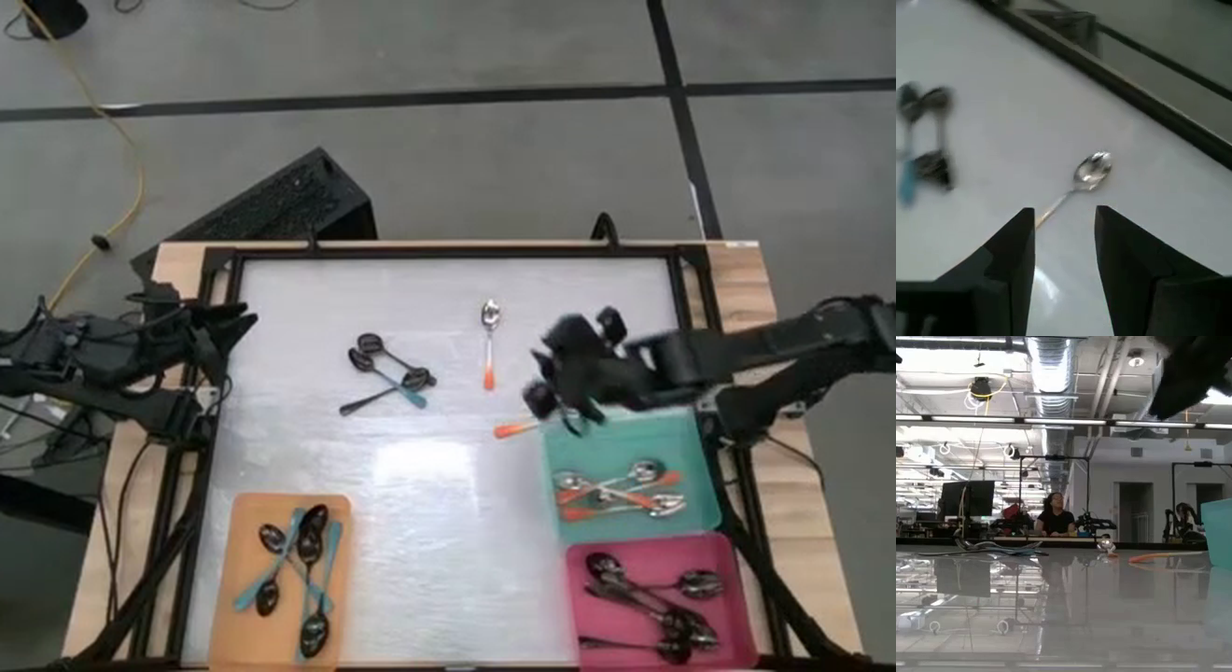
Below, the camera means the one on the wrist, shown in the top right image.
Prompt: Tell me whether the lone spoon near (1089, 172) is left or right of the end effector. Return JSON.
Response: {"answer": "right"}

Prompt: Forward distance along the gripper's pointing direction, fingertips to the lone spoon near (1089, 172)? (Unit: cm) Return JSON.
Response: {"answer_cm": 25.1}

